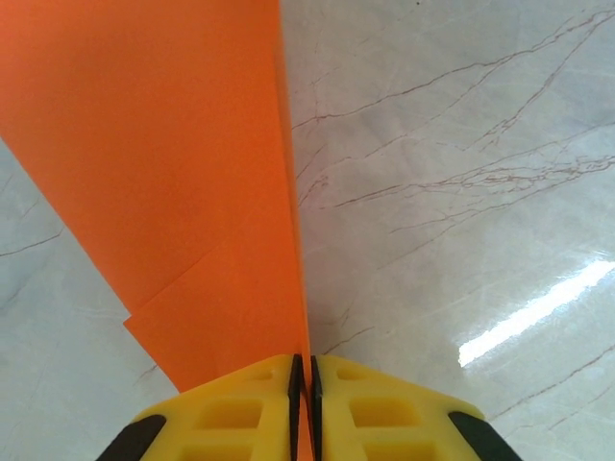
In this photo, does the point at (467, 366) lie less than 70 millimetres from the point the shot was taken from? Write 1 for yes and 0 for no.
0
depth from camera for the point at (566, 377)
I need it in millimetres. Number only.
95
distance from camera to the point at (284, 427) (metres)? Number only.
0.061
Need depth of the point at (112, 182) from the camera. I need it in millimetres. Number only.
105
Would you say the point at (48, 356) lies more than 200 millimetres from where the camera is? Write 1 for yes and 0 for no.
0
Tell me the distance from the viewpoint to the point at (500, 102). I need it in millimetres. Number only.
95
